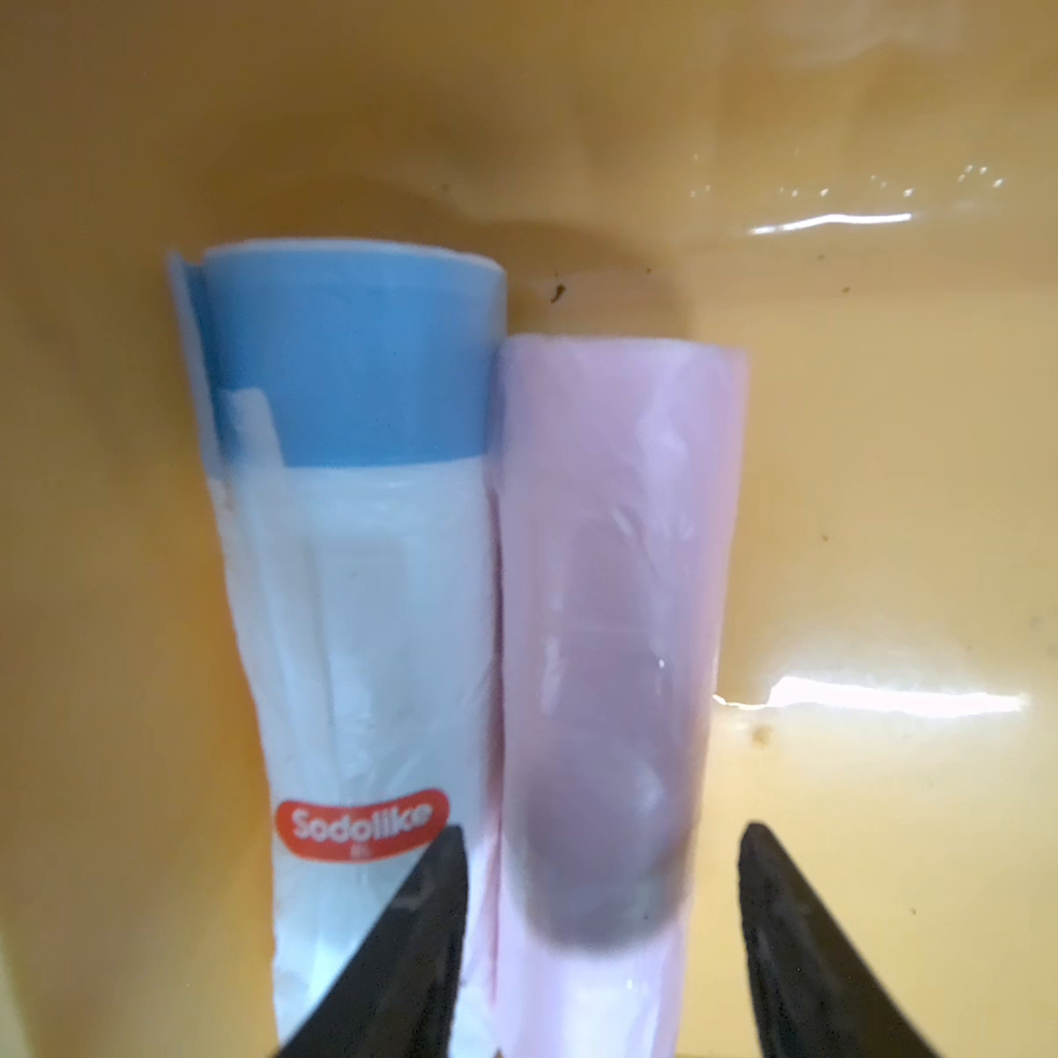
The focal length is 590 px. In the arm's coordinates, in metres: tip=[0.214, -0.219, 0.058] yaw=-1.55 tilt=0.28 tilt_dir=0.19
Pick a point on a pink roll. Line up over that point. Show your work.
Pink roll: pixel (613, 550)
Spot straight below the gripper: (606, 847)
Offset right in the image ≈ 0.001 m
Offset up in the image ≈ 0.046 m
Image right, in the arm's axes = (cos(yaw), sin(yaw)) = (cos(-1.55), sin(-1.55)) = (0.021, -1.000)
Image up, in the arm's axes = (-sin(yaw), cos(yaw)) = (1.000, 0.021)
Move = offset right * image right + offset up * image up = 0.001 * (0.021, -1.000) + 0.046 * (1.000, 0.021) = (0.046, 0.000) m
Target = tip + move = (0.214, -0.219) + (0.046, 0.000) = (0.260, -0.219) m
Distance to move = sqrt(0.046^2 + 0.000^2) = 0.046 m
Lined up already (within 0.02 m)? 0.046 >= 0.02, so no
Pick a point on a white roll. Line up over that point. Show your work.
White roll: pixel (356, 596)
Spot straight below the gripper: (606, 847)
Offset right in the image ≈ -0.038 m
Offset up in the image ≈ 0.040 m
Image right, in the arm's axes = (cos(yaw), sin(yaw)) = (cos(-1.55), sin(-1.55)) = (0.021, -1.000)
Image up, in the arm's axes = (-sin(yaw), cos(yaw)) = (1.000, 0.021)
Move = offset right * image right + offset up * image up = -0.038 * (0.021, -1.000) + 0.040 * (1.000, 0.021) = (0.039, 0.039) m
Target = tip + move = (0.214, -0.219) + (0.039, 0.039) = (0.253, -0.180) m
Distance to move = sqrt(0.039^2 + 0.039^2) = 0.055 m
Lined up already (within 0.02 m)? 0.055 >= 0.02, so no
